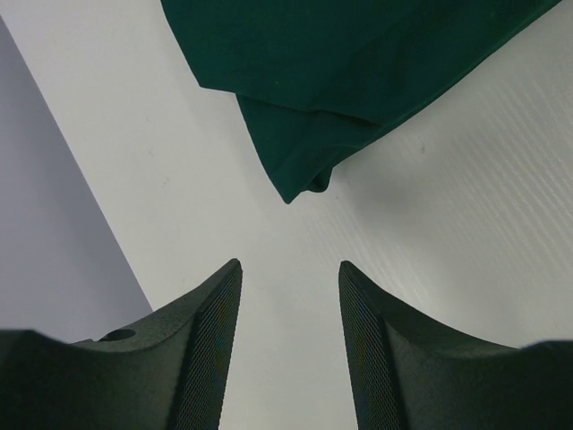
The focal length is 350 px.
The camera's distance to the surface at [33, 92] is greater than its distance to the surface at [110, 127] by 2.4 in.
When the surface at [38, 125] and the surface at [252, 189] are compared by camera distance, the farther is the surface at [38, 125].
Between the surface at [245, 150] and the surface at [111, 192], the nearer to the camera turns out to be the surface at [245, 150].
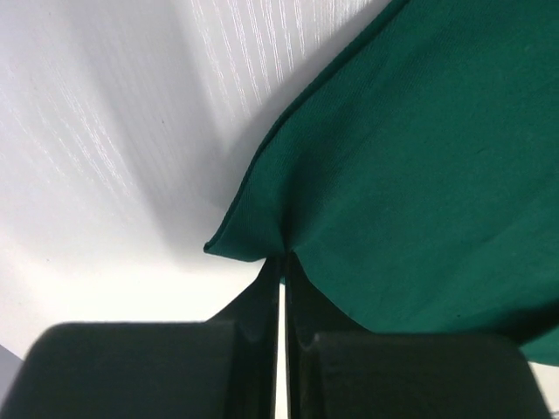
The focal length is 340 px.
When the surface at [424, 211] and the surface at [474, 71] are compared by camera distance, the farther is the surface at [424, 211].
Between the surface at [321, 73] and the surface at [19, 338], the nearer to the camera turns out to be the surface at [321, 73].
